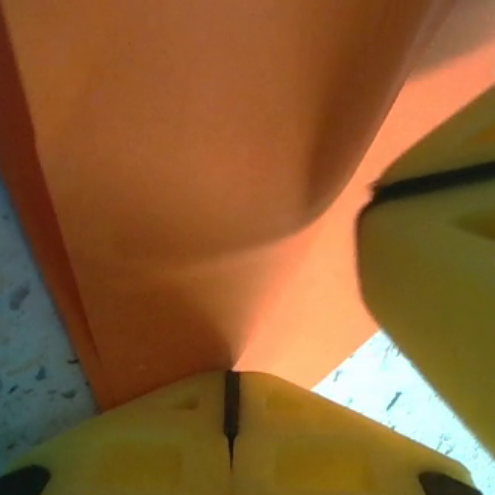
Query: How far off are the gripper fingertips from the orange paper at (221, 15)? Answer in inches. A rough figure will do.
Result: 2
